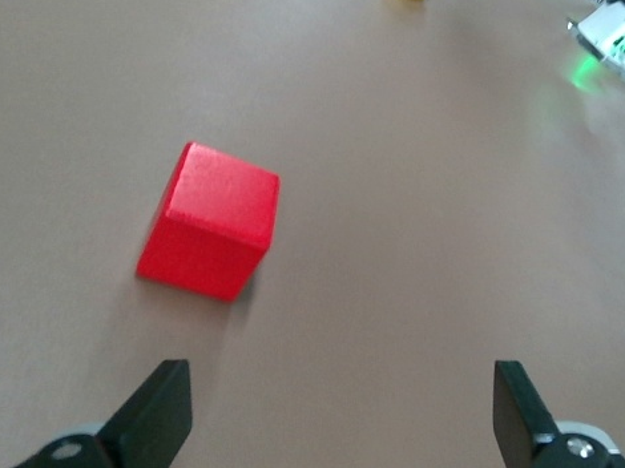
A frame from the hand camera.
**which way to nudge the arm for the red block at <213, 229>, left or right**
Left

**Give the depth of the red block at <213, 229> relative to the camera.**
0.225 metres

**Operator here: in the gripper camera, should I jog up or down to aim at the red block at <213, 229>?**
Up

